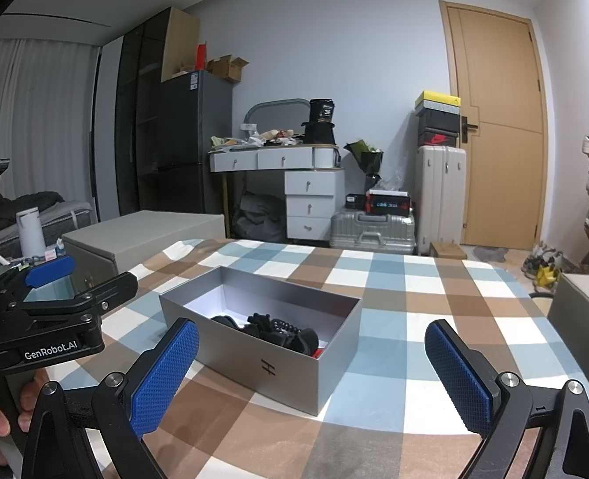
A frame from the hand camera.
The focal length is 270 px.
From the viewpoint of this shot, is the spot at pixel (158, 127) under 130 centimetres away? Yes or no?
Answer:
No.
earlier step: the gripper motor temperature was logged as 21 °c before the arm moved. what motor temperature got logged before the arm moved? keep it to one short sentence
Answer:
the motor temperature was logged as 21 °c.
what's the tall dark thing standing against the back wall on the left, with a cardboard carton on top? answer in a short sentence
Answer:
it looks like a fridge.
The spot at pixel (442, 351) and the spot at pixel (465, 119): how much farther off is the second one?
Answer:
154.0 centimetres.
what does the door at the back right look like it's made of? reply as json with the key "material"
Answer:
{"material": "wood"}
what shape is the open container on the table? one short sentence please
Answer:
it's rectangular.
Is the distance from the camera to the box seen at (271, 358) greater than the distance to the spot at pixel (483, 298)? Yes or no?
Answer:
No.
